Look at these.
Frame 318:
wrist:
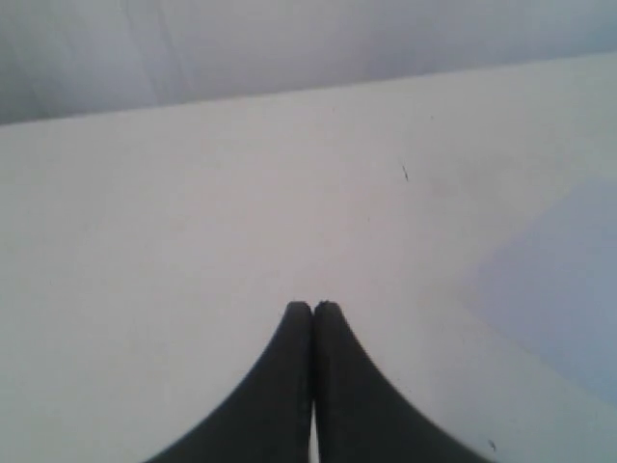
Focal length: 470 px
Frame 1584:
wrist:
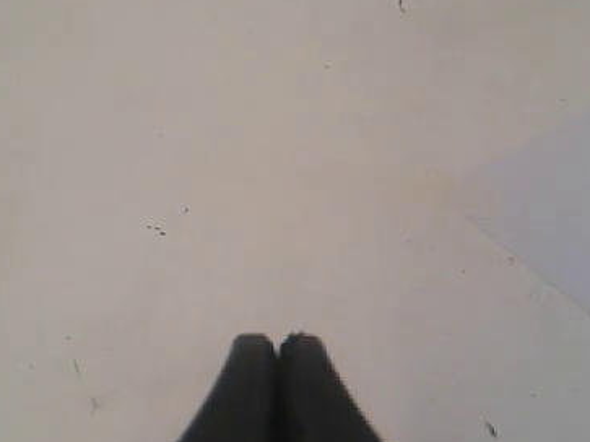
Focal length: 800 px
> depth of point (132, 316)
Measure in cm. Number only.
28.5
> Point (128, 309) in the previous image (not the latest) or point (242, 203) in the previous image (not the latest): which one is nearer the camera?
point (128, 309) in the previous image (not the latest)
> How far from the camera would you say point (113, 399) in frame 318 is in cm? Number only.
29.9
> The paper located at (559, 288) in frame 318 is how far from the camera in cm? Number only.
33.3
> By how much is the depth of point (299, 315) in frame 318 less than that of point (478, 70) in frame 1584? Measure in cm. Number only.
29.8
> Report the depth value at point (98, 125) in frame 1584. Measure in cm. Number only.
35.8
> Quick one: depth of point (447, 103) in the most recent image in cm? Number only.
38.4
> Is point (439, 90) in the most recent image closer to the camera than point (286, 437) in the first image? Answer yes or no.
no
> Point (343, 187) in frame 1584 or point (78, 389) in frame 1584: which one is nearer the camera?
point (78, 389) in frame 1584
